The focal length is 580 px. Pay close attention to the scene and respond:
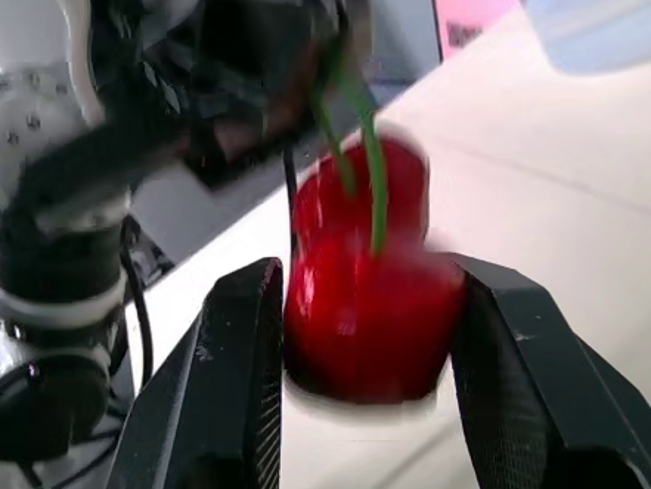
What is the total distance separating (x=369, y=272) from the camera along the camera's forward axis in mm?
81

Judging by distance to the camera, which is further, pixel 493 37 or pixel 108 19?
pixel 493 37

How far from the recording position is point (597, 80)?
52.0cm

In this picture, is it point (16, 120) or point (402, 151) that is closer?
point (402, 151)

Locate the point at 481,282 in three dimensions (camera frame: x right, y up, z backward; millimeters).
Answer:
(22, -5, -81)

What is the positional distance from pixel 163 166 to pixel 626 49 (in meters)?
0.50

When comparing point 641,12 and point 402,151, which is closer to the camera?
point 402,151

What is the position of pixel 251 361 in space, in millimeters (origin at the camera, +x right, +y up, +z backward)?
(-9, -13, -67)

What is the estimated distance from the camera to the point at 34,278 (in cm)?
25.5

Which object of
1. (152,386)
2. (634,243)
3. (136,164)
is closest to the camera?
(152,386)

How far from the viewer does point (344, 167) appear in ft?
0.32

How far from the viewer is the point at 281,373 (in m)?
0.08

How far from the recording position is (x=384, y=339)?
0.08m

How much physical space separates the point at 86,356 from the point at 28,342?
0.090 ft

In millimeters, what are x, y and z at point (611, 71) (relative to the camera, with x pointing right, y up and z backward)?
(258, 156, -521)

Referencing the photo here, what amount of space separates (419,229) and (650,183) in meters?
0.36

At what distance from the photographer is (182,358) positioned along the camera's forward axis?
0.07 m

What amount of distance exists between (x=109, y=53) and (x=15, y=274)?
5.99 inches

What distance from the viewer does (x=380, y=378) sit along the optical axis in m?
0.08

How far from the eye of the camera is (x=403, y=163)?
97 mm

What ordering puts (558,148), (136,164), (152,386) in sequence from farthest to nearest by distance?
(558,148), (136,164), (152,386)

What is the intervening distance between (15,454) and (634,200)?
390mm

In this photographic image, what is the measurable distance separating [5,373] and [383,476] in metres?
0.20
